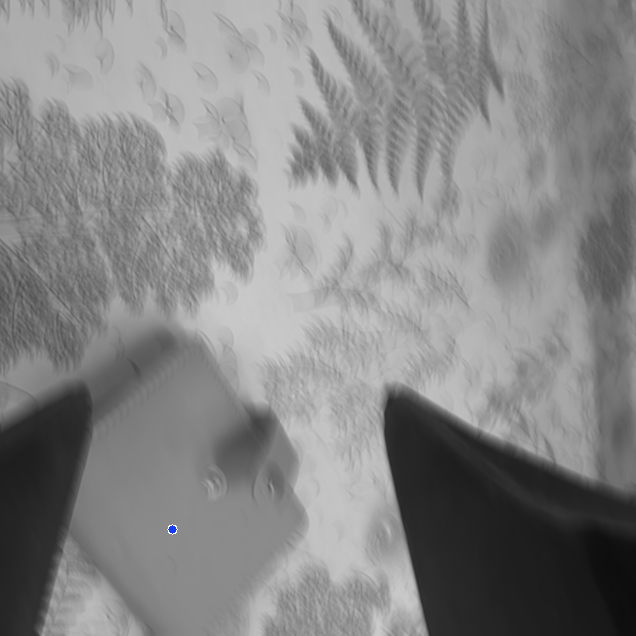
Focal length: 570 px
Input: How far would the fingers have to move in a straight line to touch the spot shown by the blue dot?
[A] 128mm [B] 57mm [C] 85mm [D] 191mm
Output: C
